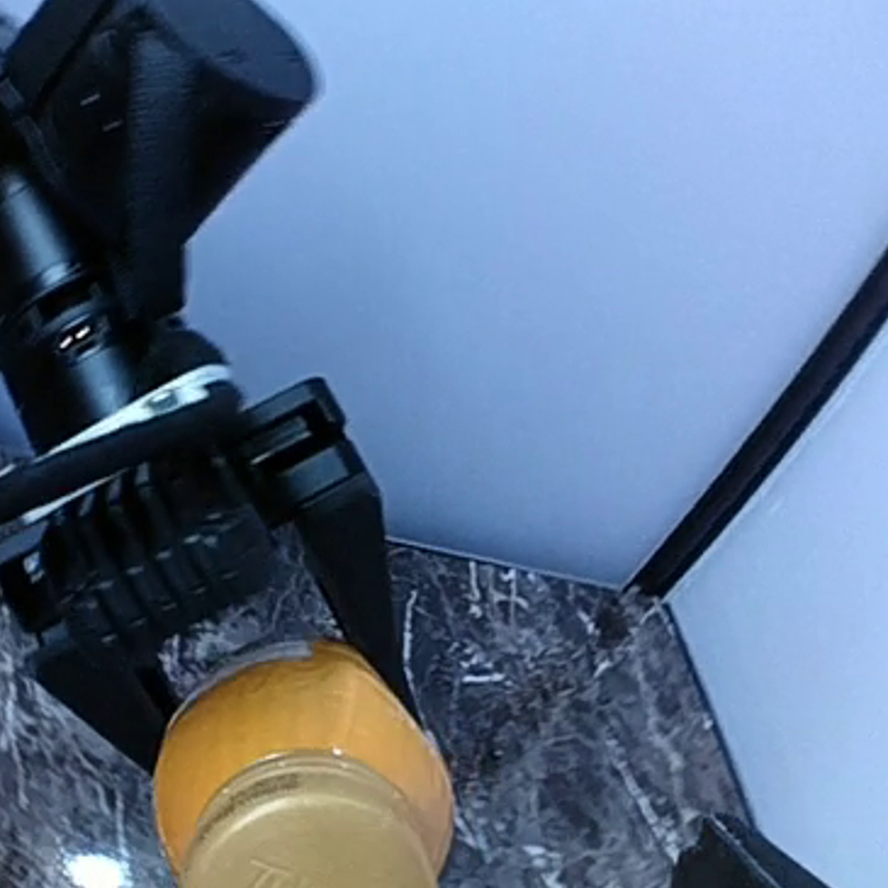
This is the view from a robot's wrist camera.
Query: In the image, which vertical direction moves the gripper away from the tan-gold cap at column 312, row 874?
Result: up
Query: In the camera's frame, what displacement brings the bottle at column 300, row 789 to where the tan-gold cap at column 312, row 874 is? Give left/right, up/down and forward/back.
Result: right by 0.2 cm; down by 1.3 cm; back by 0.3 cm
